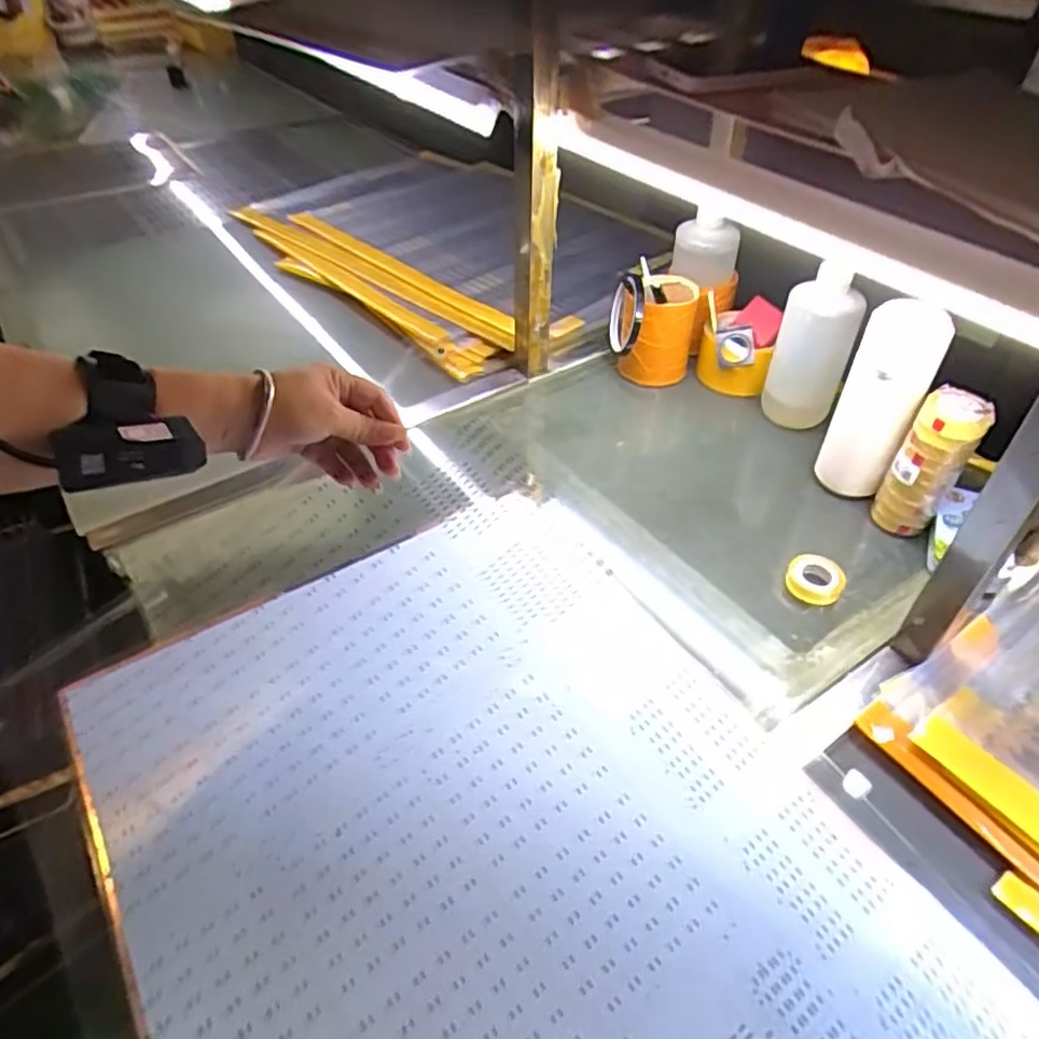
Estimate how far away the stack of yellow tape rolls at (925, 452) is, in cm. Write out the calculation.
Endpoints: (971, 392), (882, 530)
True span ≈ 14.6 cm
Span in the image = √((971 − 882)² + (530 − 392)²) = 164 px
Focal length ≈ 710 px
Depth = focal length × true span / span in the image = 710 × 14.6 / 164 = 63.2 cm
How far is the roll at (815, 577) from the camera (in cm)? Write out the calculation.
Endpoints: (783, 580), (847, 580)
True span ≈ 5.5 cm
Span in the image = 847 − 783 = 64 px
Depth = focal length × true span / span in the image = 710 × 5.5 / 64 = 61.0 cm
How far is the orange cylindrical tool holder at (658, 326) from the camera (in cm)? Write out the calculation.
Endpoints: (669, 274), (647, 388)
True span ≈ 13.6 cm
Span in the image = √((669 − 647)² + (388 − 274)²) = 116 px
Depth = focal length × true span / span in the image = 710 × 13.6 / 116 = 83.2 cm
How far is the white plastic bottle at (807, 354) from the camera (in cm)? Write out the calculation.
Endpoints: (841, 261), (785, 429)
True span ≈ 18.5 cm
Span in the image = √((841 − 785)² + (429 − 261)²) = 177 px
Depth = focal length × true span / span in the image = 710 × 18.5 / 177 = 74.2 cm
